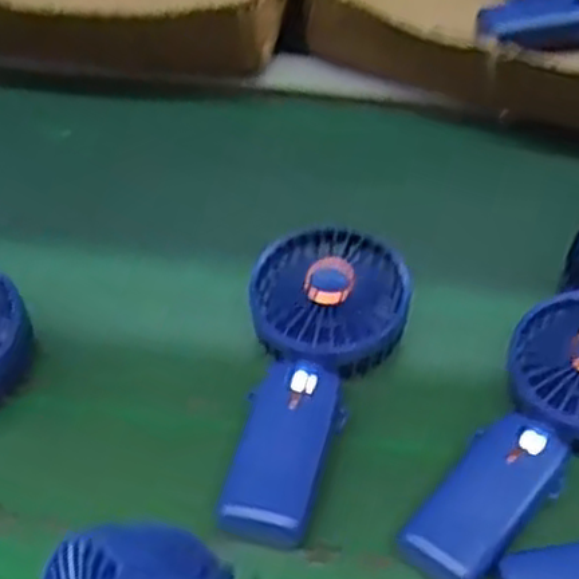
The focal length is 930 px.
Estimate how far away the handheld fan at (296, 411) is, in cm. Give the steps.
Endpoints: (342, 228), (284, 547)
Actual span ≈ 17.2 cm
Apparent span = √((342 - 284)² + (547 - 228)²) = 324 px
Depth = focal length × actual span / apparent span = 930 × 17.2 / 324 = 49.4 cm
